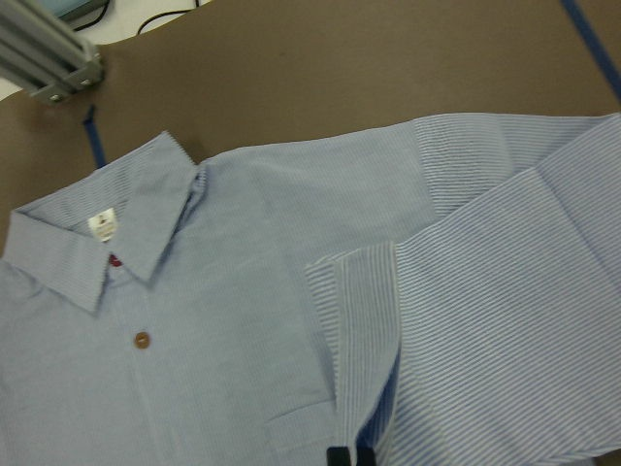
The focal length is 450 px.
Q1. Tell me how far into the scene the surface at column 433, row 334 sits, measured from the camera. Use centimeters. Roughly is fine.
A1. 29 cm

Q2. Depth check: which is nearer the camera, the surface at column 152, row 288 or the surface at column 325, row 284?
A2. The surface at column 325, row 284

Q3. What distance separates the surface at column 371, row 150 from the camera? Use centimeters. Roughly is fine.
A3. 34 cm

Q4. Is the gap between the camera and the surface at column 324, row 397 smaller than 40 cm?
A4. Yep

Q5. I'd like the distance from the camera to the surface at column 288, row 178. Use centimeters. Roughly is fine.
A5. 36 cm

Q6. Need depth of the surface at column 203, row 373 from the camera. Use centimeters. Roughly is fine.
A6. 34 cm

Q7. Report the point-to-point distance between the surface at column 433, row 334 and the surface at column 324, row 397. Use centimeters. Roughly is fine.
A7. 9 cm

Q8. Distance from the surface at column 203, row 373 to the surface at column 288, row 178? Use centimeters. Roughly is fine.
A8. 16 cm

